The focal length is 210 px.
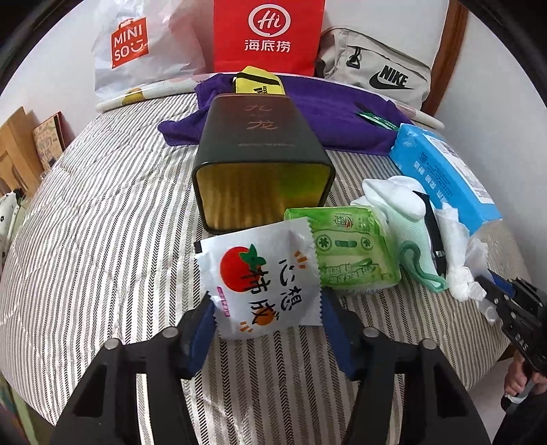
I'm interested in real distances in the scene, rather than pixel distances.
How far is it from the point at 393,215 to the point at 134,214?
211 millimetres

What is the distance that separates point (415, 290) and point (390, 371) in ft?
0.375

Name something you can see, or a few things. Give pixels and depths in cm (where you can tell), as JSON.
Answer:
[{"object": "white snack packet", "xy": [261, 280], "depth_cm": 10.1}, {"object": "open dark tin box", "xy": [259, 164], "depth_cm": 10.2}, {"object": "blue tissue package", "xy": [441, 170], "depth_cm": 15.8}, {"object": "purple cloth", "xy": [338, 116]}, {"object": "striped bed cover", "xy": [102, 223], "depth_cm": 14.3}, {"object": "grey waist bag", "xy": [379, 71], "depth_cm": 32.7}]

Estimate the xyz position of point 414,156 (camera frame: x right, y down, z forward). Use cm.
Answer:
(17.1, -9.5, 19.2)

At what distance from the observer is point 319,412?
0.088m

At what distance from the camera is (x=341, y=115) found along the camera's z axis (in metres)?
0.294

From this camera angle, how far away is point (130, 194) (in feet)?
0.541

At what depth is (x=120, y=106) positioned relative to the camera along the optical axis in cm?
29.2

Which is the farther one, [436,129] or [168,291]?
[436,129]

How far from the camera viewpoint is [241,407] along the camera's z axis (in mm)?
88

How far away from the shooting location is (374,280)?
11.7cm

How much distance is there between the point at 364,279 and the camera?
4.59 inches

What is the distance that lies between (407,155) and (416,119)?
36.0 cm

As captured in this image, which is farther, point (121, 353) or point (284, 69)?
point (284, 69)

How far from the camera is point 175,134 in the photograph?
19.3 cm

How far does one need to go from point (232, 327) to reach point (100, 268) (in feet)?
0.377

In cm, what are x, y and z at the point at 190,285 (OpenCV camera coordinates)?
(-5.1, 3.1, 12.6)
